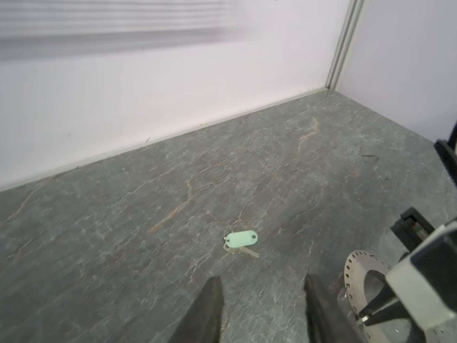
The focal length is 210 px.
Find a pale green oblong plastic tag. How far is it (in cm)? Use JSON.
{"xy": [244, 238], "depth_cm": 32.4}
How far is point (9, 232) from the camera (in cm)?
29.6
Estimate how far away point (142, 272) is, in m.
0.278
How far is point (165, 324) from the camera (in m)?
0.243
